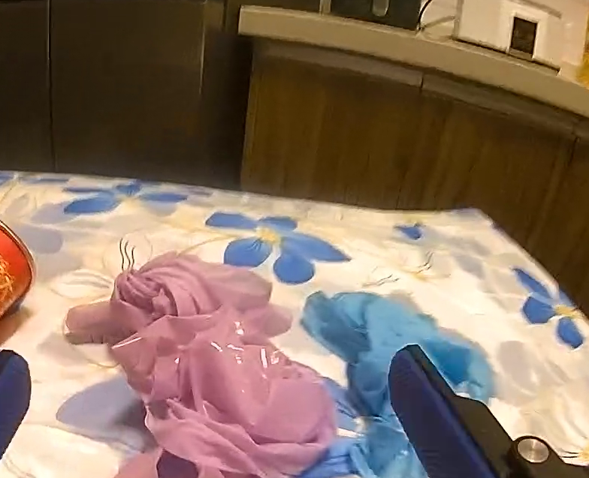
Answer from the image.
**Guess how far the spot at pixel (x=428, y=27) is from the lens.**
112.2 cm

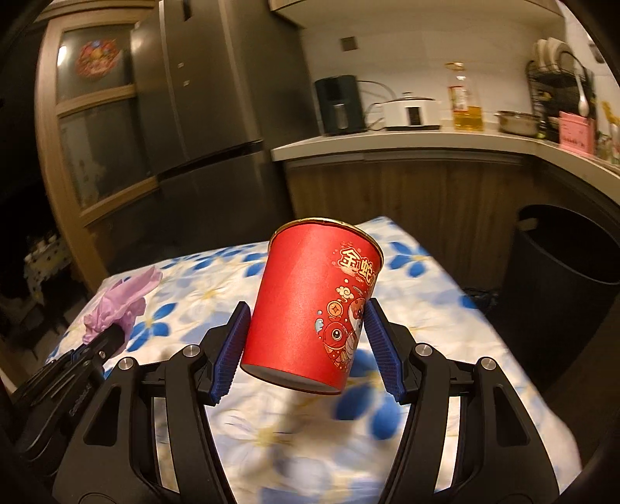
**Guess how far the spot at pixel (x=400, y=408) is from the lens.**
15.1 cm

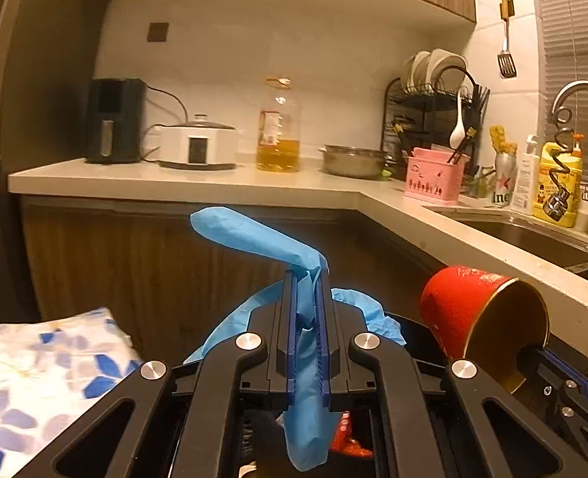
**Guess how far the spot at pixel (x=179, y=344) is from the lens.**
85.5 cm

